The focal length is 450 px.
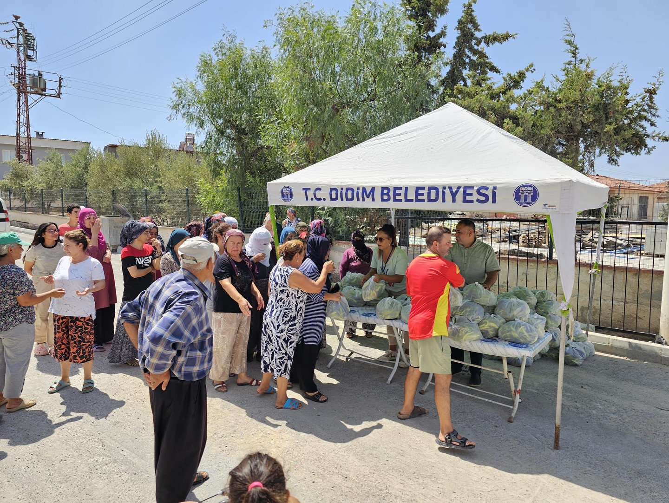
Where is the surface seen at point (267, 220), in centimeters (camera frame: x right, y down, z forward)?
(-114, -53, 757)

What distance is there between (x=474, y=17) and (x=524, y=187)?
22.7 metres

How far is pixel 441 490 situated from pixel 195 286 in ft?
7.39

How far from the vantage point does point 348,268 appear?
635cm

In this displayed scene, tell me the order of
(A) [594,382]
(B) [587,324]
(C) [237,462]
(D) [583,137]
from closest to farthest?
(C) [237,462] → (A) [594,382] → (B) [587,324] → (D) [583,137]

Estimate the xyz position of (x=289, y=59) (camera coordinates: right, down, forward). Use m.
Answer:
(-1.15, -4.86, 11.33)

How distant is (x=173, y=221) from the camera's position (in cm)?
1652

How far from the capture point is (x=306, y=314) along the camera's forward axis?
4.64m

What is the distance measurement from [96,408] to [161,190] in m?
15.7

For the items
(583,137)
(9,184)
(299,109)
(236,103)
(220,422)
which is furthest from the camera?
(9,184)

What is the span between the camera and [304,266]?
4520 mm

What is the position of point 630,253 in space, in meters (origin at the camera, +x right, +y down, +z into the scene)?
(7.62, 0.05, 11.52)

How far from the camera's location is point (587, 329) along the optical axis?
254 inches

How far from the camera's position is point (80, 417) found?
4172 millimetres

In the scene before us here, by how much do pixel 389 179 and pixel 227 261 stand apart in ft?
6.22

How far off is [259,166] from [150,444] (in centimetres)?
1146

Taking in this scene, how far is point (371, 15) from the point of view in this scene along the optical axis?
10953 millimetres

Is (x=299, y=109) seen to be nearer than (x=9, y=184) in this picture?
Yes

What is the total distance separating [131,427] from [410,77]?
32.2 ft

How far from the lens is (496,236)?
13.3 m

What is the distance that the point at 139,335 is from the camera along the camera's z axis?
2.76 metres

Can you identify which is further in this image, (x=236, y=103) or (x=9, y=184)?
(x=9, y=184)

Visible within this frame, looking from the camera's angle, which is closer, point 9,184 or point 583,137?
point 583,137
